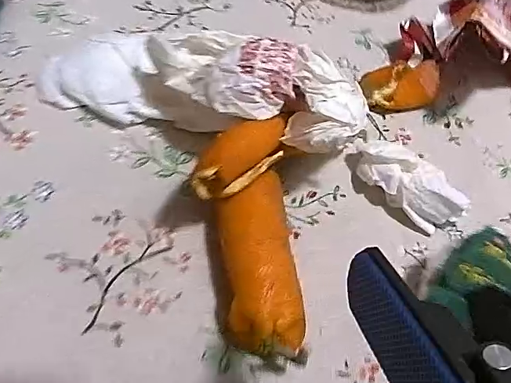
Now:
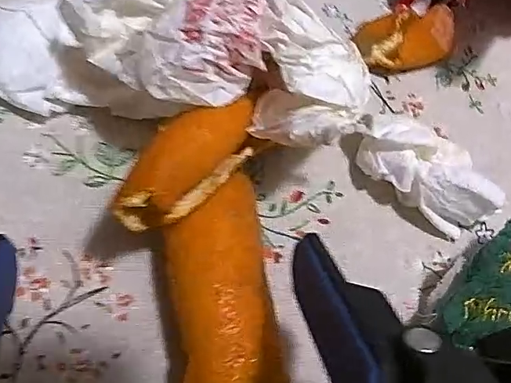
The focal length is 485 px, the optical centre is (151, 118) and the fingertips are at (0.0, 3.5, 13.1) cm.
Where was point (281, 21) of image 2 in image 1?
[307, 64]
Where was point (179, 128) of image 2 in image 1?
[234, 133]
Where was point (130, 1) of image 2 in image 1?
[199, 43]
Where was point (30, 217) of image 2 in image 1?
[113, 195]
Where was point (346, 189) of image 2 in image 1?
[348, 192]
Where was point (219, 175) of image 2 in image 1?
[260, 167]
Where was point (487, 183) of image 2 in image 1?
[455, 191]
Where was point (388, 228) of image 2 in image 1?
[378, 221]
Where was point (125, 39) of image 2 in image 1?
[195, 70]
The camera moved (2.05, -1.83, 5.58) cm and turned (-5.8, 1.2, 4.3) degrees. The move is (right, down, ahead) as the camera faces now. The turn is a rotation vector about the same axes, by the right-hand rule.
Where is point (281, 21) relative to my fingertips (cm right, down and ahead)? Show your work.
Match in image 1: (307, 64)
Lens distortion: small
Corrected for the turn = (307, 64) rotated by (5.8, -1.2, -4.3) degrees = (292, 3)
Shift in y = 3 − 21 = -18 px
Pixels from centre = 3 − 118 = -115 px
Depth = (focal length × move down − pixels from centre × move ahead) / shift = (485 × (-1.83) − (-115) × 5.58) / (-18) = (-887.55 − (-641.7)) / (-18) = -245.85 / (-18) = 13.7 cm
Right of the camera ≈ 3.8 cm
Down from the camera ≈ -2.9 cm
Offset = (right, down, depth) − fingertips = (3.8, -2.9, 13.7) − (0.0, 3.5, 13.1) = (3.8, -6.4, 0.6) cm
Would closing now pinch that exact spot? no
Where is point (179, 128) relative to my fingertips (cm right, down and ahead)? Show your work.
Match in image 1: (234, 133)
Lens distortion: small
Corrected for the turn = (234, 133) rotated by (5.8, -1.2, -4.3) degrees = (223, 78)
Shift in y = 78 − 128 = -50 px
Pixels from centre = 78 − 118 = -40 px
Depth = (focal length × move down − pixels from centre × move ahead) / shift = (485 × (-1.83) − (-40) × 5.58) / (-50) = (-887.55 − (-223.2)) / (-50) = -664.35 / (-50) = 13.3 cm
Right of the camera = (x − centre x) × depth / focal length = (179 − 151) × 13.3 / 485 = 0.8 cm
Down from the camera = (y − centre y) × depth / focal length = (128 − 118) × 13.3 / 485 = 0.3 cm
Offset = (right, down, depth) − fingertips = (0.8, 0.3, 13.3) − (0.0, 3.5, 13.1) = (0.8, -3.2, 0.2) cm
Would closing now pinch that exact spot? no
